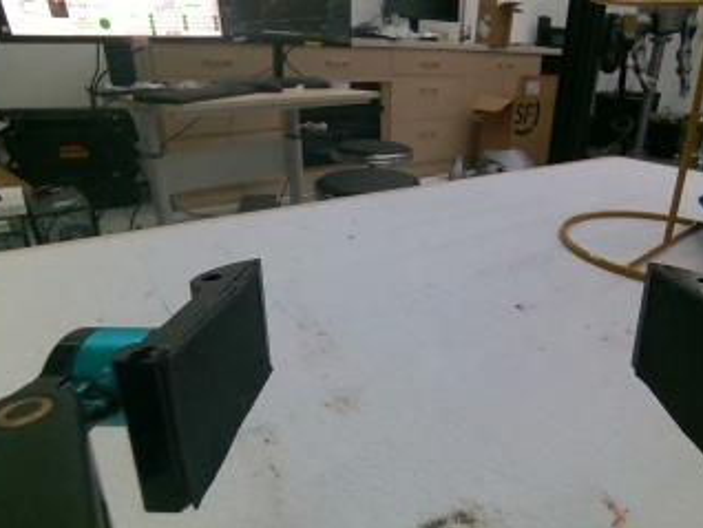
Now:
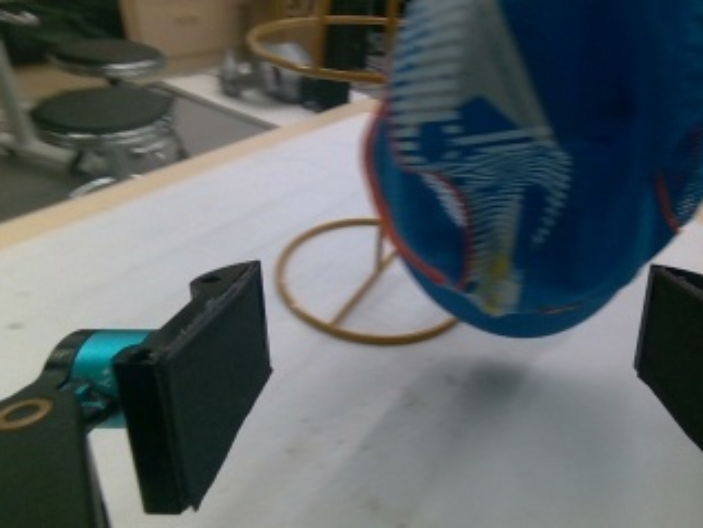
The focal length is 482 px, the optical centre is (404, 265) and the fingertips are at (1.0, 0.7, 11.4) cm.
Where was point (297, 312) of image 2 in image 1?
[590, 259]
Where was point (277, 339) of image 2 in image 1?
[572, 273]
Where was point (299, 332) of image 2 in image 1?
[594, 271]
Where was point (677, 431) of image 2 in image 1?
out of view
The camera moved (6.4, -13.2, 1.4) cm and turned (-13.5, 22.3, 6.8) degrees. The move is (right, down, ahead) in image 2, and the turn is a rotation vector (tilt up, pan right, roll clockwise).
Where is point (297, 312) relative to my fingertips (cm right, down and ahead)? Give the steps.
Match in image 1: (590, 259)
Lens distortion: small
Corrected for the turn = (590, 259) rotated by (13.5, -22.3, -6.8) degrees = (388, 136)
Parallax in y = 136 - 312 = -176 px
Pixels from centre = 136 - 265 = -129 px
Depth = (focal length * move down - pixels from centre * move ahead) / parallax = (482 * (-13.2) - (-129) * 1.4) / (-176) = (-6362.4 - (-180.6)) / (-176) = -6181.8 / (-176) = 35.1 cm
Right of the camera = (x - centre x) * depth / focal length = (297 - 404) * 35.1 / 482 = -7.8 cm
Down from the camera = (y - centre y) * depth / focal length = (312 - 265) * 35.1 / 482 = 3.4 cm
Offset = (right, down, depth) - fingertips = (-7.8, 3.4, 35.1) - (1.0, 0.7, 11.4) = (-8.8, 2.7, 23.7) cm
Between the fingers? no
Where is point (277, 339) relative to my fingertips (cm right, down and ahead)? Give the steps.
Match in image 1: (572, 273)
Lens distortion: small
Corrected for the turn = (572, 273) rotated by (13.5, -22.3, -6.8) degrees = (372, 151)
Parallax in y = 151 - 339 = -188 px
Pixels from centre = 151 - 265 = -114 px
Depth = (focal length * move down - pixels from centre * move ahead) / parallax = (482 * (-13.2) - (-114) * 1.4) / (-188) = (-6362.4 - (-159.6)) / (-188) = -6202.8 / (-188) = 33.0 cm
Right of the camera = (x - centre x) * depth / focal length = (277 - 404) * 33.0 / 482 = -8.7 cm
Down from the camera = (y - centre y) * depth / focal length = (339 - 265) * 33.0 / 482 = 5.1 cm
Offset = (right, down, depth) - fingertips = (-8.7, 5.1, 33.0) - (1.0, 0.7, 11.4) = (-9.7, 4.4, 21.6) cm
Between the fingers? no
